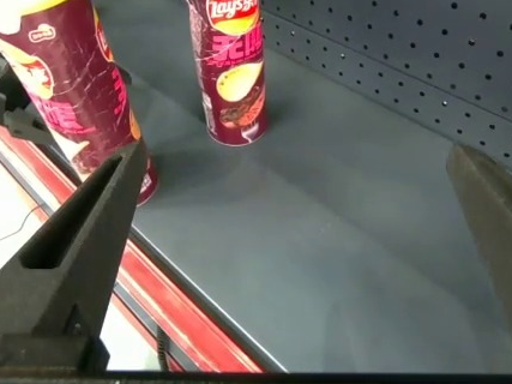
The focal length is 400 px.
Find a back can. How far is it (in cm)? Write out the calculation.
Location: (230, 49)
Edge pixels: (194, 50), (263, 45)
Size in the image = sqrt((263 - 194)^2 + (50 - 45)^2) = 69 px
Physical size ≈ 5.8 cm
Depth = focal length * physical size / size in the image = 400 * 5.8 / 69 = 33.6 cm
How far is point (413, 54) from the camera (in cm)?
38.1
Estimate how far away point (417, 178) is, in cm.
37.7
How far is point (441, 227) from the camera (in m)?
0.342
